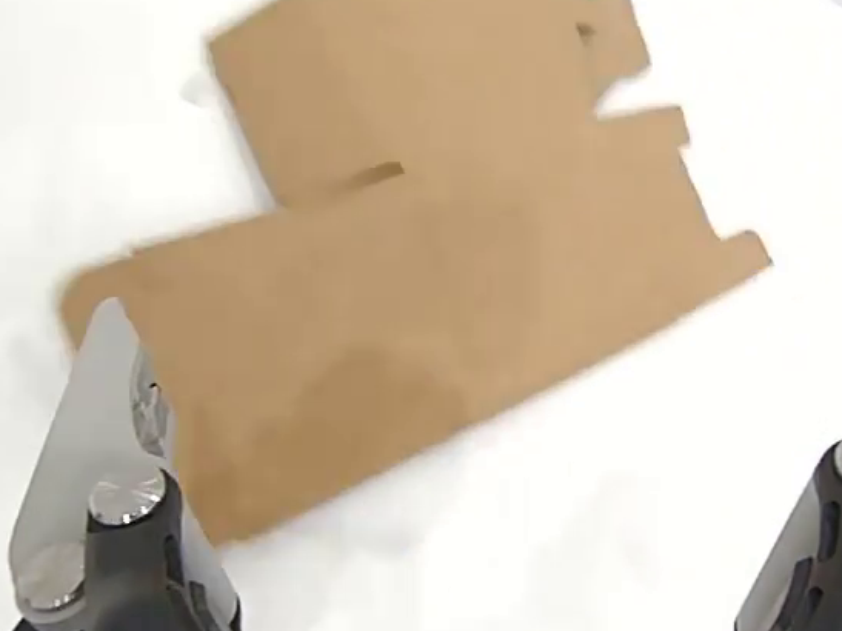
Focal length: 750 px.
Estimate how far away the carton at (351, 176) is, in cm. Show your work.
Actual size: about 15.4 cm
Opposite edges: (258, 8), (486, 418)
Size in pixels = sqrt((486 - 258)^2 + (418 - 8)^2) = 469 px
Depth = focal length * actual size / size in pixels = 750 * 15.4 / 469 = 24.6 cm
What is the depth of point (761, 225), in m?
0.305
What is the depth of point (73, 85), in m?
0.220
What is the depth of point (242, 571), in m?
0.188
